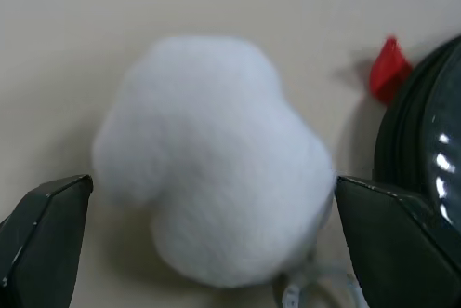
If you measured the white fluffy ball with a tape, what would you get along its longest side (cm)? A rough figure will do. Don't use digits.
six centimetres
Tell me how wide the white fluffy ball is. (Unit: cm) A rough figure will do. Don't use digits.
four centimetres
